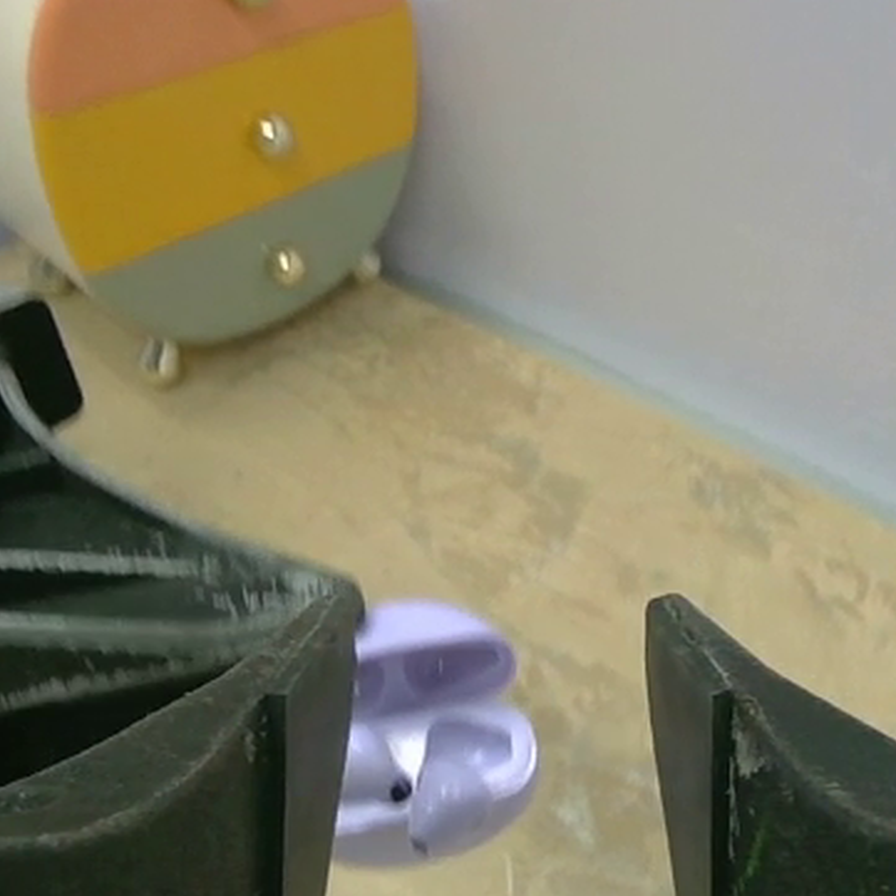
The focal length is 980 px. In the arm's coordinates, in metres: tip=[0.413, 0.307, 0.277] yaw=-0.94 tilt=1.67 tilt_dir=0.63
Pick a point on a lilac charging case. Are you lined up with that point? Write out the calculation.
Lilac charging case: at (438, 778)
Where the gripper would land, going straight down: (493, 769)
Offset right in the picture ≈ -0.010 m
Offset up in the picture ≈ -0.004 m
Picture right, in the arm's axes = (cos(yaw), sin(yaw)) = (cos(-0.94), sin(-0.94)) = (0.590, -0.808)
Picture up, in the arm's axes = (-sin(yaw), cos(yaw)) = (0.808, 0.590)
Move = offset right × picture right + offset up × picture up = -0.010 × (0.590, -0.808) + (-0.004) × (0.808, 0.590) = (-0.009, 0.006) m
Target = tip + move = (0.413, 0.307) + (-0.009, 0.006) = (0.404, 0.313) m
Length of the move = √((-0.009)² + 0.006²) = 0.011 m
Lined up (within 0.02 m)? 0.011 < 0.02, so yes
